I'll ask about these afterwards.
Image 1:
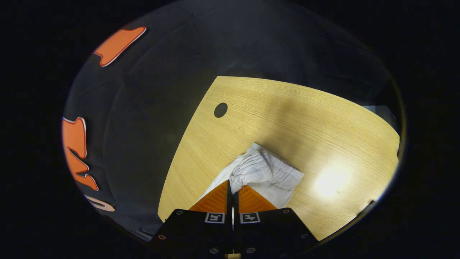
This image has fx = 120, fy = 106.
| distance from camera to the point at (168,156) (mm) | 444 |
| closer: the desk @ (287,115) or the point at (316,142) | point at (316,142) |
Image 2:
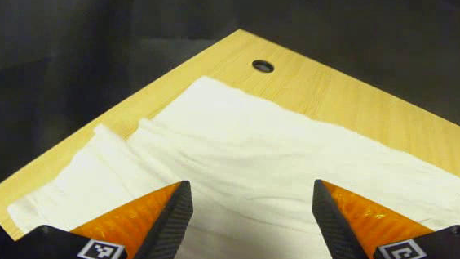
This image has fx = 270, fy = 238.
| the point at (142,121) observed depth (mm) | 393 |
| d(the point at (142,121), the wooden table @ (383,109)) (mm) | 559 |
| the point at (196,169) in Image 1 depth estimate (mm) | 342 |
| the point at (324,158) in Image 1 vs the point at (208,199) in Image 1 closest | point at (208,199) in Image 1 |
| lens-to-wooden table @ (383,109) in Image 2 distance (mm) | 582 |
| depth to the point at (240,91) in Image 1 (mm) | 331 |
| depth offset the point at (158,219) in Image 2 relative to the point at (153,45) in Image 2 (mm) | -588 |
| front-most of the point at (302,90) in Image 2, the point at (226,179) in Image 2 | point at (226,179) in Image 2 |
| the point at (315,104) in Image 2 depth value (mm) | 550 |
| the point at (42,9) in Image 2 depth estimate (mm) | 420 |
